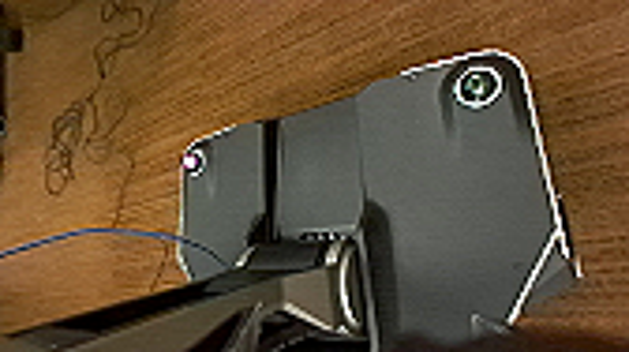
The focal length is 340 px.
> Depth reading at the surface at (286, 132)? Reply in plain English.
0.667 metres, roughly.
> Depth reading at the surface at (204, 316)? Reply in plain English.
0.254 metres, roughly.
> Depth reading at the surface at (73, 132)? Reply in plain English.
1.298 metres, roughly.
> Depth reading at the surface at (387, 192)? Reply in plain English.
0.487 metres, roughly.
